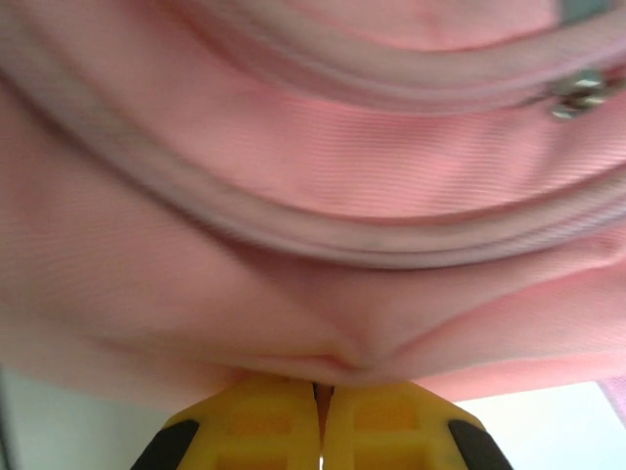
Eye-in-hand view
Calculate the distance from pixel (377, 244) to pixel (154, 314). I need it in cm. 5.0 cm
how far away is pixel (396, 439) from pixel (433, 397)
I need it in cm. 1.5 cm
Range to pixel (154, 314)? I need it in cm. 8.1 cm
